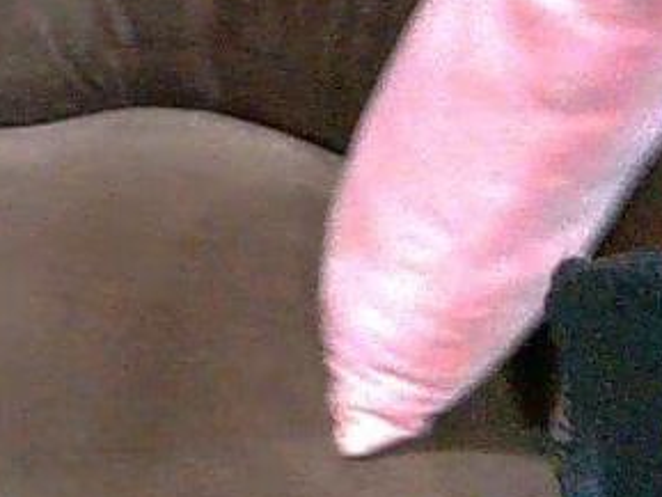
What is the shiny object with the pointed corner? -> Probably a pink satin pillow
Pixel (363, 207) — depth? Roughly is fine. -> 59 centimetres
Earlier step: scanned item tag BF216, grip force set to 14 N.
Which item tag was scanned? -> BF216
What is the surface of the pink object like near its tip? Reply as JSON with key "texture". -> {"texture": "wrinkled"}
Camera-to-pixel (3, 344) range? Roughly is fine. -> 61 centimetres
Say the depth of the pink pillow @ (544, 108). Roughly is fine. -> 46 centimetres
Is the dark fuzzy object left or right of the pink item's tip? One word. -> Right
